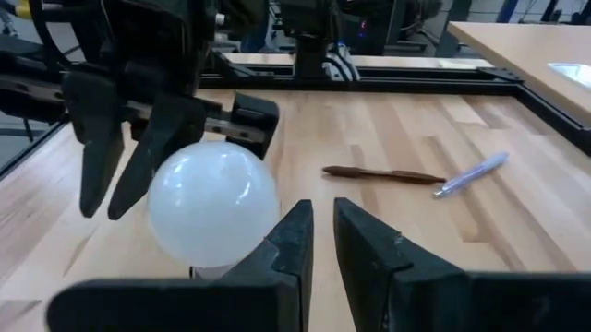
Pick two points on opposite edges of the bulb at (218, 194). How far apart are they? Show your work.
Real size ≈ 5.6 cm
Edges: (169, 253), (253, 153)
Size in pixels = sqrt((253 - 169)^2 + (253 - 153)^2) = 131 px
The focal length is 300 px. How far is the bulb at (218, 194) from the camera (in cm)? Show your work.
Depth = focal length * real size / size in pixels = 300 * 5.6 / 131 = 12.8 cm
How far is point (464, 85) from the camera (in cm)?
52.0
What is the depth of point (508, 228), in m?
0.294
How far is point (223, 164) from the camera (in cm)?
12.8
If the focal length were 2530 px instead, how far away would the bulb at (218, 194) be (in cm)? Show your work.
Depth = focal length * real size / size in pixels = 2530 * 5.6 / 131 = 108.2 cm
